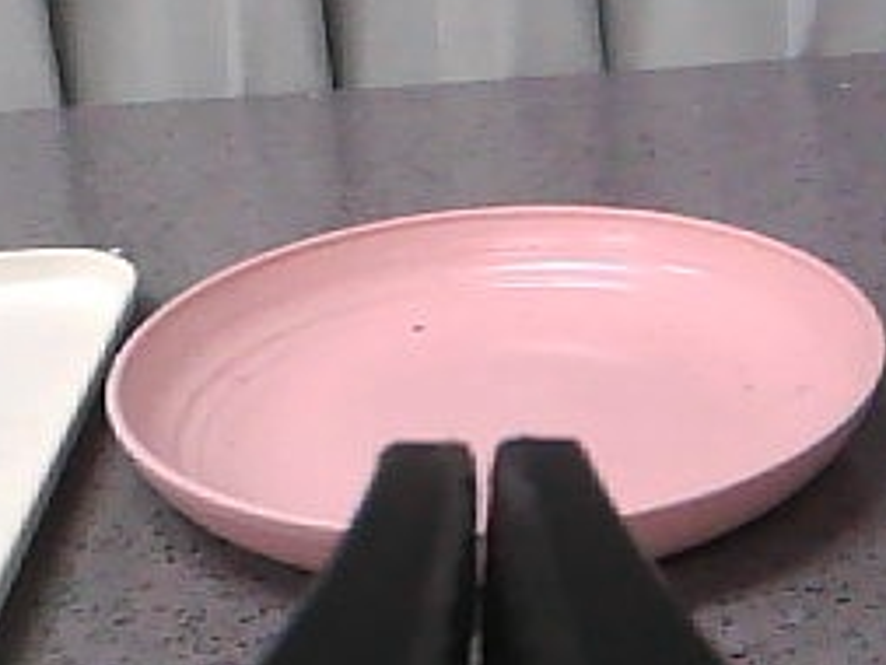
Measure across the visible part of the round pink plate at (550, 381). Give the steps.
Real span: about 19.4 cm
Edge pixels: (109, 395), (879, 372)
Span in the image = sqrt((879 - 109)^2 + (395 - 372)^2) = 770 px
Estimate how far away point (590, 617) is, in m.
0.091
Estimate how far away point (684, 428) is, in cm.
44.7
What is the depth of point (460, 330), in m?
0.518
